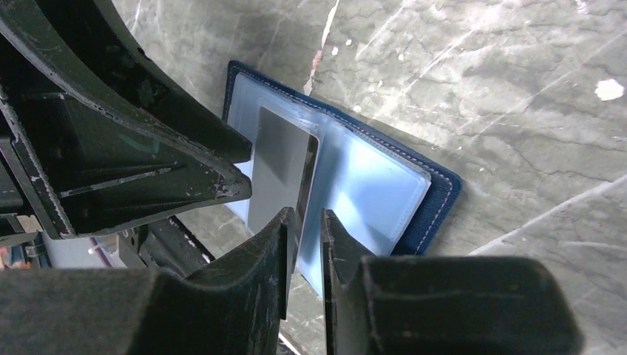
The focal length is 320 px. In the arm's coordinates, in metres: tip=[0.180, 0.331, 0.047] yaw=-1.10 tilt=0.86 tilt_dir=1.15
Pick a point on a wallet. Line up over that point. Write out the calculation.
Wallet: pixel (327, 164)
Going straight down, the gripper lands at: (342, 199)
Offset right in the picture: about -0.011 m
Offset up in the picture: about 0.018 m
Picture right, in the arm's axes = (cos(yaw), sin(yaw)) = (cos(-1.10), sin(-1.10)) = (0.454, -0.891)
Picture up, in the arm's axes = (-sin(yaw), cos(yaw)) = (0.891, 0.454)
Move = offset right * picture right + offset up * picture up = -0.011 * (0.454, -0.891) + 0.018 * (0.891, 0.454) = (0.011, 0.018) m
Target = tip + move = (0.180, 0.331) + (0.011, 0.018) = (0.191, 0.349) m
Distance to move = sqrt(0.011^2 + 0.018^2) = 0.021 m
Already lined up (within 0.02 m)? 0.021 >= 0.02, so no
